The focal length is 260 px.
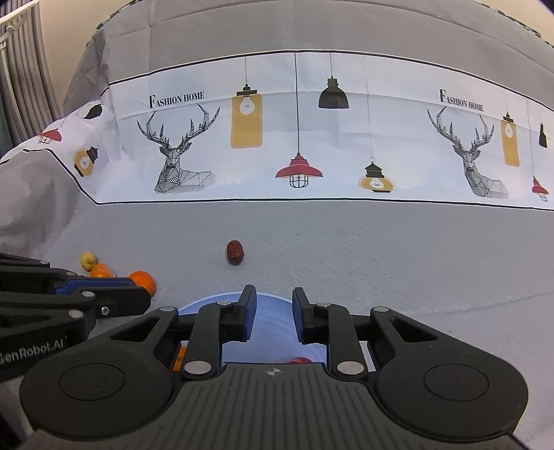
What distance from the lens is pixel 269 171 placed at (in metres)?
0.458

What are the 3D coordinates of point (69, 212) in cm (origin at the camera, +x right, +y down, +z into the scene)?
(-40.1, -3.9, 39.0)

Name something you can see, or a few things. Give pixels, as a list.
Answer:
- red fruit (301, 359)

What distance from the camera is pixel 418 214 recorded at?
0.367 m

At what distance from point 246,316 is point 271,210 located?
11.90 inches

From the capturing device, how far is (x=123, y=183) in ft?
1.594

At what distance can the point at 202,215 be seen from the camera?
1.310 ft

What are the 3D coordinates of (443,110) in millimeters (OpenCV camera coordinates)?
(352, -254, 413)

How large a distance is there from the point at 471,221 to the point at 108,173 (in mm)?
732

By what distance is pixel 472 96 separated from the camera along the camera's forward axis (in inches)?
15.29

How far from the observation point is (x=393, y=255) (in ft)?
1.022

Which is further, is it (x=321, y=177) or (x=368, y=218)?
(x=321, y=177)

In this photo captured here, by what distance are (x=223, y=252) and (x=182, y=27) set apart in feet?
1.618

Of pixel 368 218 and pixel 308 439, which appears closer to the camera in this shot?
pixel 308 439

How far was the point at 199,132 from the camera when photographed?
486mm

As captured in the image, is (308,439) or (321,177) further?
(321,177)

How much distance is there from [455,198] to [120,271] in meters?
0.565

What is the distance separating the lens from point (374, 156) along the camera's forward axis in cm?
44.6
